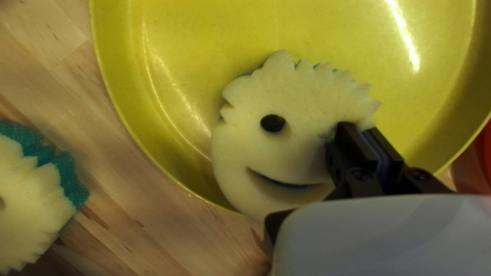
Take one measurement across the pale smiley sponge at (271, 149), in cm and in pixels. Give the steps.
Actual size ≈ 9.9 cm
Opposite edges: (235, 207), (327, 63)
Apparent size = √((327 - 235)² + (207 - 63)²) = 171 px
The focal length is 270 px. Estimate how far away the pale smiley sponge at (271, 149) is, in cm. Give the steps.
Distance from the camera = focal length · actual size / apparent size = 270 · 9.9 / 171 = 15.6 cm
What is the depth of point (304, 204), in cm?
16.5
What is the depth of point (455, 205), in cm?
7.5
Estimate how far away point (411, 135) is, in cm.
19.8
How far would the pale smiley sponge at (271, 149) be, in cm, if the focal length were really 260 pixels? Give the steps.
Distance from the camera = focal length · actual size / apparent size = 260 · 9.9 / 171 = 15.1 cm
